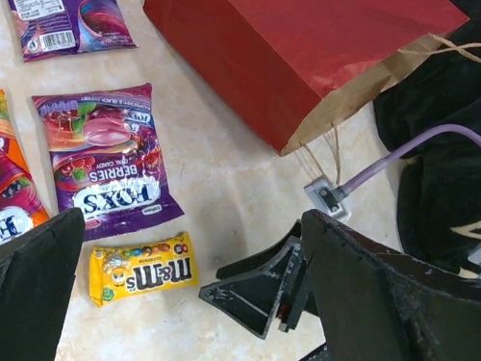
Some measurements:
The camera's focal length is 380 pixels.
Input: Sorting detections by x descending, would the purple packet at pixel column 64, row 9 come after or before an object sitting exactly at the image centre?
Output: after
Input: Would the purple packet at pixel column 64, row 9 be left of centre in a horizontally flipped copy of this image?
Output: no
